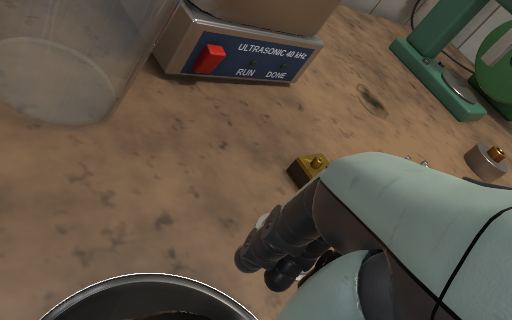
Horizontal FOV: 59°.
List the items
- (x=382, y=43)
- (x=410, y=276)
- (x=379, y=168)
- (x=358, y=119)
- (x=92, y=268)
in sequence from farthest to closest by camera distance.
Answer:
(x=382, y=43)
(x=358, y=119)
(x=92, y=268)
(x=379, y=168)
(x=410, y=276)

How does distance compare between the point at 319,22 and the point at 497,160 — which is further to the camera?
the point at 497,160

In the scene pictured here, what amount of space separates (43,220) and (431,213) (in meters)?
0.245

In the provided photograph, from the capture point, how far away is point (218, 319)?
251 mm

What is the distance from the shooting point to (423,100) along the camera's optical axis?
844mm

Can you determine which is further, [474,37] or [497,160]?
[474,37]

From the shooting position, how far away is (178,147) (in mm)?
376

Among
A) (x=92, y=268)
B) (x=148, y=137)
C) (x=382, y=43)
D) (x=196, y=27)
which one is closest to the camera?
(x=92, y=268)

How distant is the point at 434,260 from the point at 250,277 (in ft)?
0.862

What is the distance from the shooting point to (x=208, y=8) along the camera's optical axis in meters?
0.401

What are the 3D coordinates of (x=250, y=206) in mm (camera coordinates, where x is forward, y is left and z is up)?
(376, 5, -39)

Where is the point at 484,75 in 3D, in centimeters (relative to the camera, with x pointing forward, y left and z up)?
(103.2, -52.1, 19.2)

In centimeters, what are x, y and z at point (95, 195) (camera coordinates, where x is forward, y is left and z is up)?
(29.9, 10.6, -2.3)

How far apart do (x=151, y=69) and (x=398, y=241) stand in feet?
1.258

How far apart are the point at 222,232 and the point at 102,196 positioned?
91 mm

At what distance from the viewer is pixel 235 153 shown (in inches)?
16.29

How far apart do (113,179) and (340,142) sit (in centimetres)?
30.5

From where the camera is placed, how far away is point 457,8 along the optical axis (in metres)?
0.877

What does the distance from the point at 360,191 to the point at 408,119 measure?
2.172ft

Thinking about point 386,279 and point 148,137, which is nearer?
point 386,279

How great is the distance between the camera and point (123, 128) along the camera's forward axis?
1.167 feet

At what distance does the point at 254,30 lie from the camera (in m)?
0.446

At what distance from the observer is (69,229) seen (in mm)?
272
